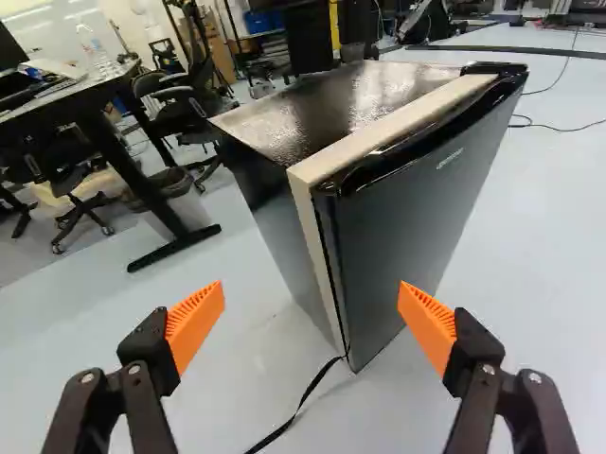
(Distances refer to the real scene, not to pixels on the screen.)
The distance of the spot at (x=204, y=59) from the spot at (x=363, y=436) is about 75.1 in.
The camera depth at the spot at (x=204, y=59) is 50.3 in.
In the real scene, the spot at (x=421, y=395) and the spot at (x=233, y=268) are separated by 38.6 in, point to point.
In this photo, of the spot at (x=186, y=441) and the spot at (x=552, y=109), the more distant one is the spot at (x=552, y=109).
